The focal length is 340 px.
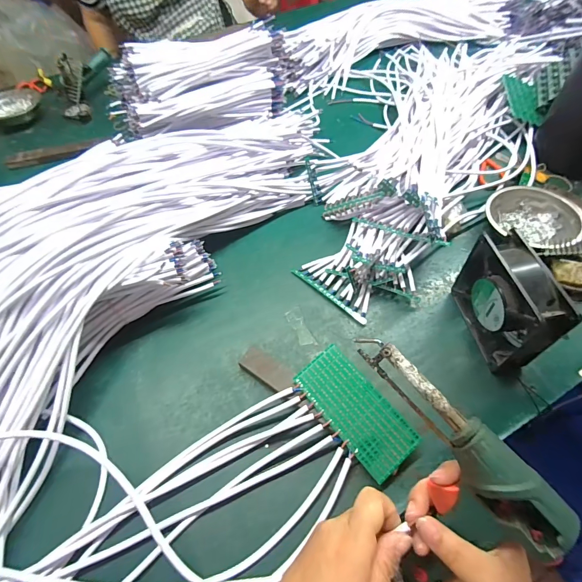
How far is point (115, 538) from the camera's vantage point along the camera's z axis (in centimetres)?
35.0

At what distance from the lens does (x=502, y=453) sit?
239 mm

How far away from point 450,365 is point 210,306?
32.3 cm

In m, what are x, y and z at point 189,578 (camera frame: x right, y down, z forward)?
(-0.086, 0.244, 0.294)

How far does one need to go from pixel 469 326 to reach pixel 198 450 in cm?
35.7

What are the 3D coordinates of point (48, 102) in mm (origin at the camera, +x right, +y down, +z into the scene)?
(-599, -468, 826)

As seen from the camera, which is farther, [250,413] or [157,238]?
[157,238]

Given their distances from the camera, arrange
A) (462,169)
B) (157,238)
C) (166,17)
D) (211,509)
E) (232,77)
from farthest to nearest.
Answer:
(166,17), (232,77), (462,169), (157,238), (211,509)

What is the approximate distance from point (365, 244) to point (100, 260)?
1.122ft

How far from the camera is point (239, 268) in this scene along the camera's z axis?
20.09 inches

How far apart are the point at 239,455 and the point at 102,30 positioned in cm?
153.3

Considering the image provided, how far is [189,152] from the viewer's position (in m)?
0.532

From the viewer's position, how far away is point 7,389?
363mm

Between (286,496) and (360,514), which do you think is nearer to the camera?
(360,514)

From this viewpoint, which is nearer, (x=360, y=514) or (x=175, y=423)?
(x=360, y=514)

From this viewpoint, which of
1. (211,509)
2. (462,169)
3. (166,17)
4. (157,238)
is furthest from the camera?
(166,17)

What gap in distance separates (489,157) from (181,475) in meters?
0.696

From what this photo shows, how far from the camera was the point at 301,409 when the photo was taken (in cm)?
37.7

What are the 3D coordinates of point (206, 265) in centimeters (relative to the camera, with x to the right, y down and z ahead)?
(-12.0, -3.7, 47.8)

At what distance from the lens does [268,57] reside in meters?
0.661

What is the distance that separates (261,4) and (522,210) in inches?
39.80

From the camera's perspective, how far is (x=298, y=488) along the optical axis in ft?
1.143

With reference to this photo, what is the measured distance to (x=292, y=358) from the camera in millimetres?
428
